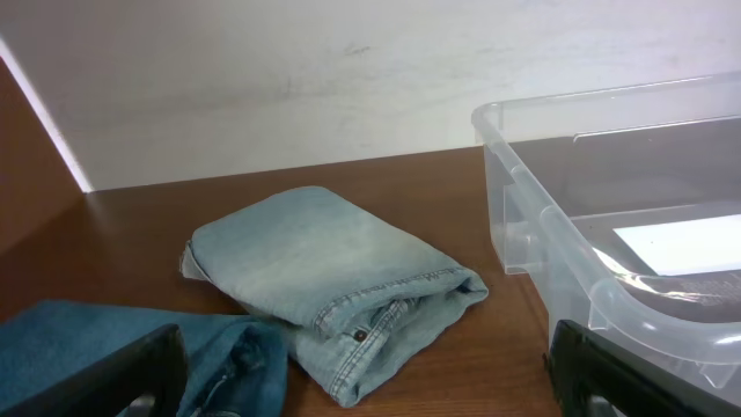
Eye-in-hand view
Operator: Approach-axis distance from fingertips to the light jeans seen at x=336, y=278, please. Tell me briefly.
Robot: The light jeans seen at x=336, y=278: 178 millimeters.
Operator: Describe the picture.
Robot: Two folded pieces of denim, one light blue and one darker, lie on a brown wooden surface beside a clear plastic container, with dark gripper fingers at the bottom and a pale wall behind.
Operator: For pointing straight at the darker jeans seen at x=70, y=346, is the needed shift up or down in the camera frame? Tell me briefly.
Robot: Down.
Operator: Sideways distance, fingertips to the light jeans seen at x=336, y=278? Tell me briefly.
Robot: I'd say 28 millimeters to the left.
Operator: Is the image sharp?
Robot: The image is mostly clear and evenly lit, though the gripper fingers in the foreground look blurry.
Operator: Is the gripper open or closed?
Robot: The gripper is open, with its two fingers spread wide apart.
